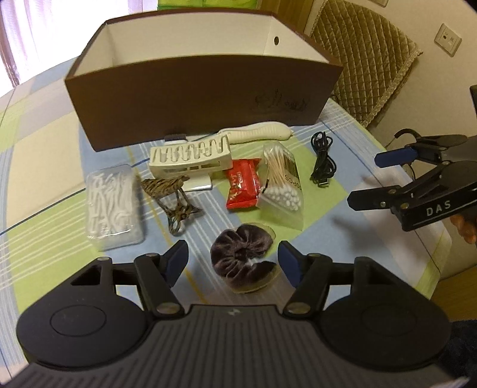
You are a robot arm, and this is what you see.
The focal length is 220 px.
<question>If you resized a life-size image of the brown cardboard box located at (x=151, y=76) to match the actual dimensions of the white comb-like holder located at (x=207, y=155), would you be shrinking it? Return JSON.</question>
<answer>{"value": "yes"}</answer>
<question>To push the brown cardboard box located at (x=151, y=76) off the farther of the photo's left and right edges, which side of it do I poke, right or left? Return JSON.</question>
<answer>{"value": "left"}</answer>
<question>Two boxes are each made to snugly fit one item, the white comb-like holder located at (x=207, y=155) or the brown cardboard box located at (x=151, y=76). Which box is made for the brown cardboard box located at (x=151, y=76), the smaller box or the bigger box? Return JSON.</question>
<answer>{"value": "the bigger box"}</answer>
